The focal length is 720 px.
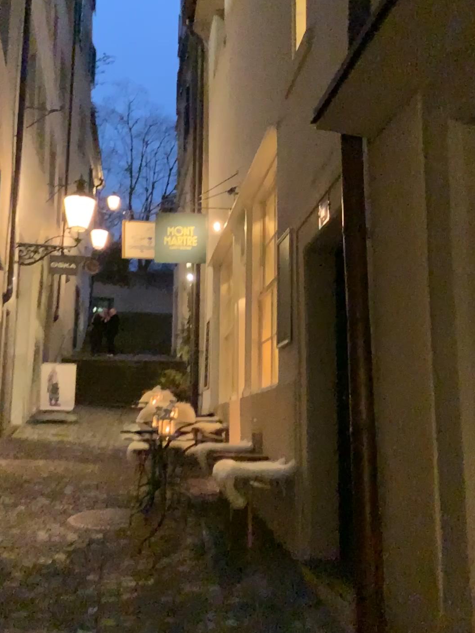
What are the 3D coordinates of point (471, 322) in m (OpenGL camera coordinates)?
(0.75, -0.02, -2.32)

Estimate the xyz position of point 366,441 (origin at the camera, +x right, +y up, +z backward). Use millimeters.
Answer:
(519, -502, -2906)

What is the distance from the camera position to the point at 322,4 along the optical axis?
4299 millimetres

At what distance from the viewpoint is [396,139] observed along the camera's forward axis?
281 cm

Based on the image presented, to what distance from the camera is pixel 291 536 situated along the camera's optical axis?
446 centimetres

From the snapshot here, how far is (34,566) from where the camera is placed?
4.35m

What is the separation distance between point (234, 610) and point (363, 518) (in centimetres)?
115

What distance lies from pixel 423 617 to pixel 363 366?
0.97 metres

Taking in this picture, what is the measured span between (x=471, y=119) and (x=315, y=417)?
8.15ft

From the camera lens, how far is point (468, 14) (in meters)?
2.15

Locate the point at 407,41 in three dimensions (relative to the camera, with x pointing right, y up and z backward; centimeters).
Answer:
(54, 87, -230)

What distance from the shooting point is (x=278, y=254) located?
4.98m

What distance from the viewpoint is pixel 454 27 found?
223cm

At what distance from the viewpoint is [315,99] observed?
4273 mm

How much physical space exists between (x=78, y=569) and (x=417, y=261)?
294cm

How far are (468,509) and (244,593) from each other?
6.49 feet

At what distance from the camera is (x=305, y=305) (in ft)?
15.0
